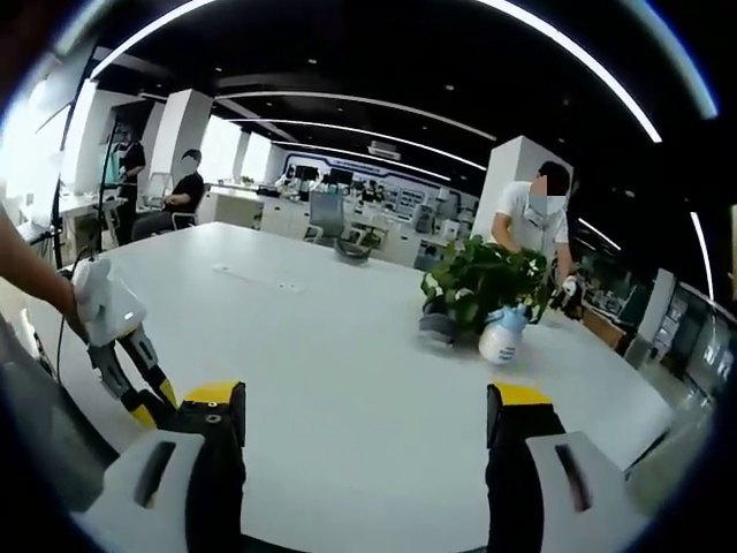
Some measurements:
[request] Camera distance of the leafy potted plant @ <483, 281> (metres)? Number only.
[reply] 0.557
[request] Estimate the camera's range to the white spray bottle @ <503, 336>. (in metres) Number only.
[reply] 0.504
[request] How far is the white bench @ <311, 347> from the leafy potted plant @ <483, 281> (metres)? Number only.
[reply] 0.433
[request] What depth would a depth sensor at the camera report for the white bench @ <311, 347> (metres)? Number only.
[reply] 0.482
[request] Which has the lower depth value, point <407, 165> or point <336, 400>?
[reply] point <336, 400>
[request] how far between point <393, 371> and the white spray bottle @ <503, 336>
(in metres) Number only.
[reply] 0.280
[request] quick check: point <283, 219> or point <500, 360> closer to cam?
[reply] point <500, 360>
